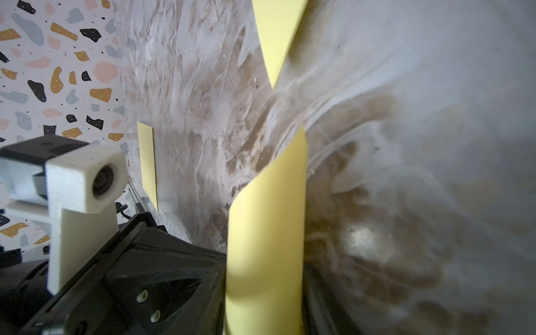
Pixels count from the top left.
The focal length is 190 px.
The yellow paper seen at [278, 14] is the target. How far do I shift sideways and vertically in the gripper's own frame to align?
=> 0.5 cm right and 10.5 cm up
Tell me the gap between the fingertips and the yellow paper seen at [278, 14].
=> 11.0 cm
